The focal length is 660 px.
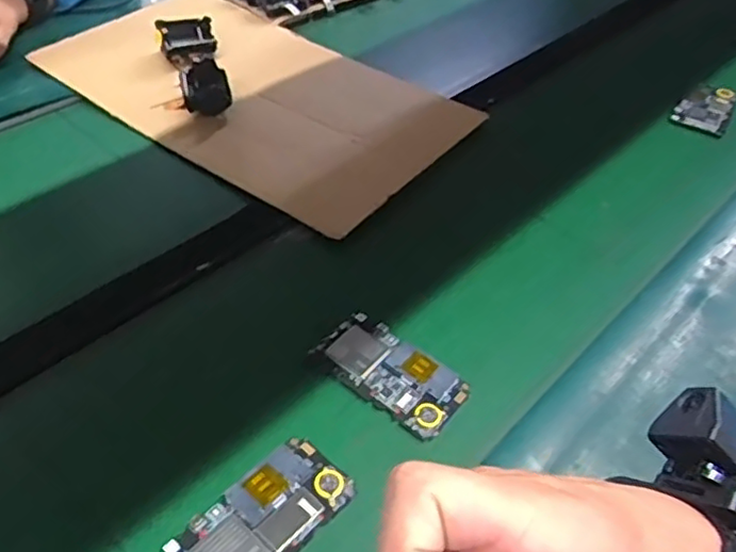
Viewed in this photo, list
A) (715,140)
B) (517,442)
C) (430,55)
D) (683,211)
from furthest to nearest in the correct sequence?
(430,55), (715,140), (683,211), (517,442)

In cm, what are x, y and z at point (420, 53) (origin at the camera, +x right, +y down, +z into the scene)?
(8.0, -34.2, 101.6)

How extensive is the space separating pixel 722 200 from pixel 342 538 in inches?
21.85

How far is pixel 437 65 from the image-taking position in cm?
101.0

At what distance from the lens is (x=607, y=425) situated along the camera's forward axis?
527 millimetres

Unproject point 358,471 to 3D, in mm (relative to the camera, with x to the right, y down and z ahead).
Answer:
(-7, 143, 485)

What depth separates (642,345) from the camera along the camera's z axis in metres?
0.578

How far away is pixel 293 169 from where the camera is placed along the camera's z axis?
71.8 cm

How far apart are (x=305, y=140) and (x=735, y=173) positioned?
1.645 feet

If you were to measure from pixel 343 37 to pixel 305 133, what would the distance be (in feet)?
0.934

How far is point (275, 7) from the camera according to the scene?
0.962 m

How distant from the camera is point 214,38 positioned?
0.870m

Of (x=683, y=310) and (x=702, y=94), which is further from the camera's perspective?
(x=702, y=94)

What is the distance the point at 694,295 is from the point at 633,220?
12.0 cm

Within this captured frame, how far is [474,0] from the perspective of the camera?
1.086 metres

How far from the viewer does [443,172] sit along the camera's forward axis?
2.510 feet

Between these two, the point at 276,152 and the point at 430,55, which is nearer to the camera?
the point at 276,152

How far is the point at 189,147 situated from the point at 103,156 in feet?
0.322

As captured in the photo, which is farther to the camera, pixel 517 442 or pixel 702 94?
pixel 702 94

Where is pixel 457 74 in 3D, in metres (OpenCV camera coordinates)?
(0.135, -0.305, 0.998)

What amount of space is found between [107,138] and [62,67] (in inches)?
5.22

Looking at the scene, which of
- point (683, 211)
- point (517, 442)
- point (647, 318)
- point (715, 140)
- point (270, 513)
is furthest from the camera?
point (715, 140)

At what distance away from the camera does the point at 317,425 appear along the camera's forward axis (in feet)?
1.681
